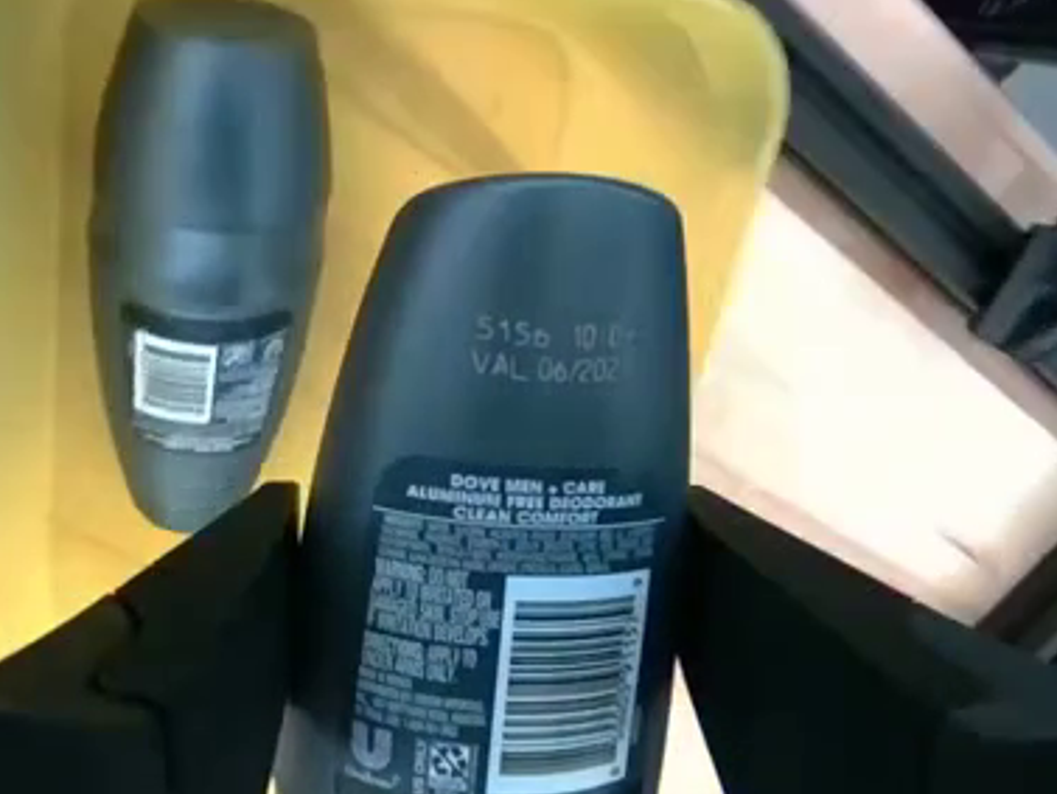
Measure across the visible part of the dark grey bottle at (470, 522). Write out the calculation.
Real size: about 3.5 cm
Edges: (308, 510), (682, 540)
Apparent size = sqrt((682 - 308)^2 + (540 - 510)^2) = 375 px
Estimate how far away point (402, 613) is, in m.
0.078
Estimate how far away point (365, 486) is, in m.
0.081
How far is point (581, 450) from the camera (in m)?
0.077
